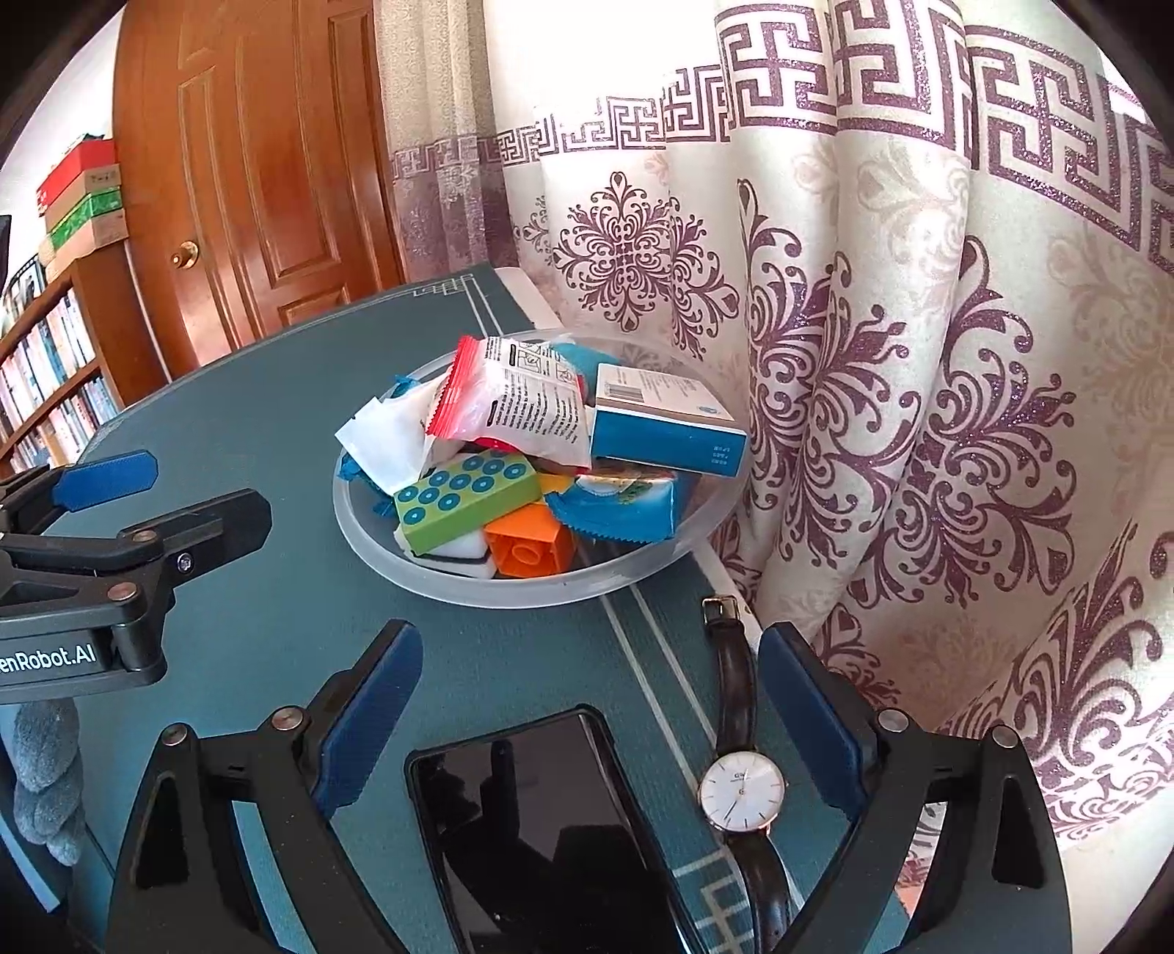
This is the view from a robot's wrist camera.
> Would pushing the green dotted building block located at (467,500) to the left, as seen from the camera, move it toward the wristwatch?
no
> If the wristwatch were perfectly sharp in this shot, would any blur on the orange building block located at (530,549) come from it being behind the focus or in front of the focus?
behind the focus
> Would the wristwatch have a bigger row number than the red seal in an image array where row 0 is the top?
yes
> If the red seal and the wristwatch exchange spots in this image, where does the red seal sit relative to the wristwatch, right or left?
right
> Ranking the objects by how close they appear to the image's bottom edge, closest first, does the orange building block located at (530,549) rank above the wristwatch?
no
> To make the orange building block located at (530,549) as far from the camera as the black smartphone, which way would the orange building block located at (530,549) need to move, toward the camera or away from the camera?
toward the camera
